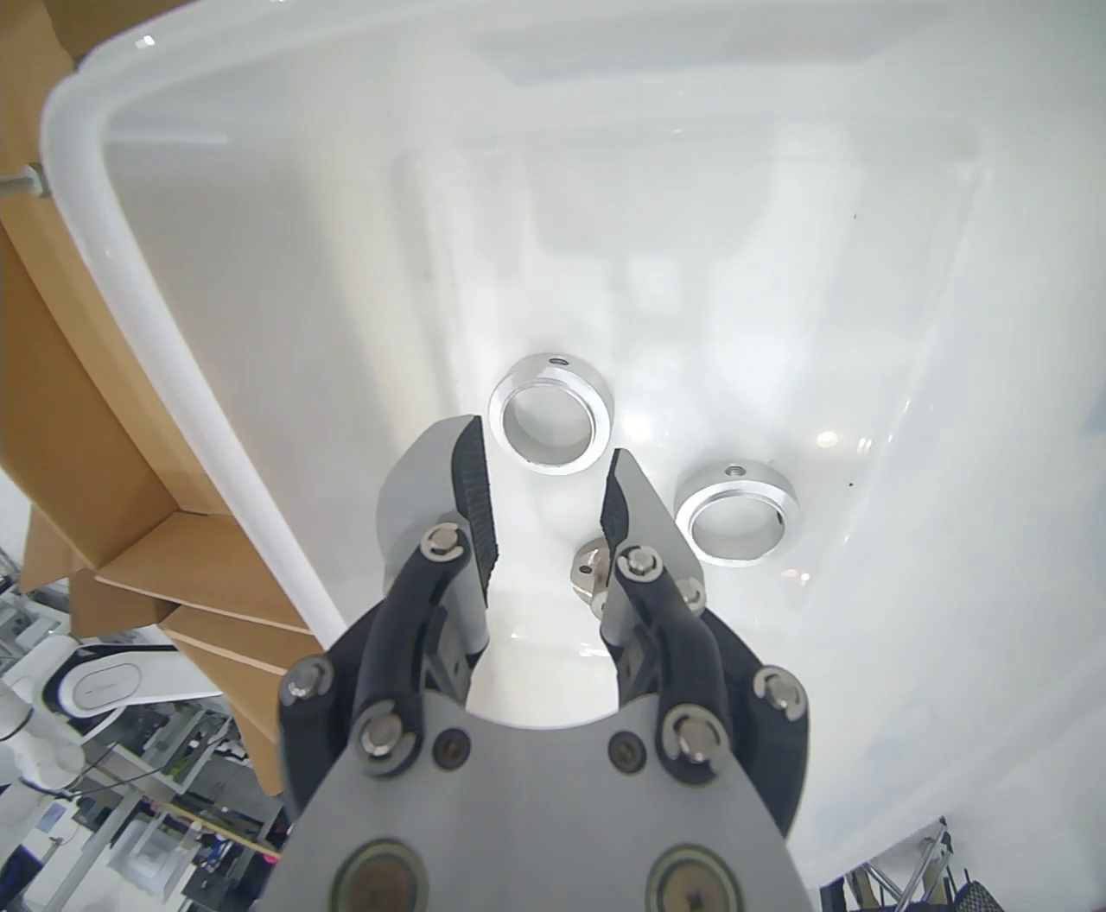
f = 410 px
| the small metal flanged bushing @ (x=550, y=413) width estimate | 1.9 inches |
